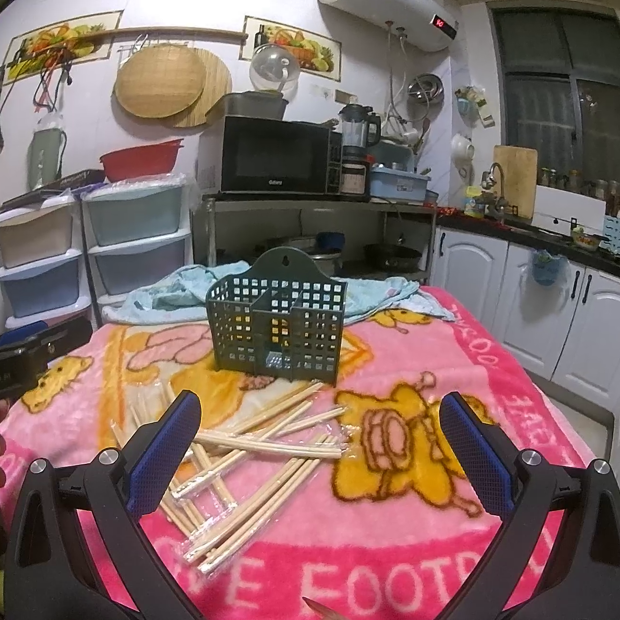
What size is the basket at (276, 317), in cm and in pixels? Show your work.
Actual size: about 17.4 cm
Edges: (267, 375), (282, 247)
Size in the image = sqrt((282 - 267)^2 + (375 - 247)^2) = 129 px
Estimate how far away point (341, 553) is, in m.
0.17
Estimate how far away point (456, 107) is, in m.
1.40
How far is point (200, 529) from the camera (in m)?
0.17
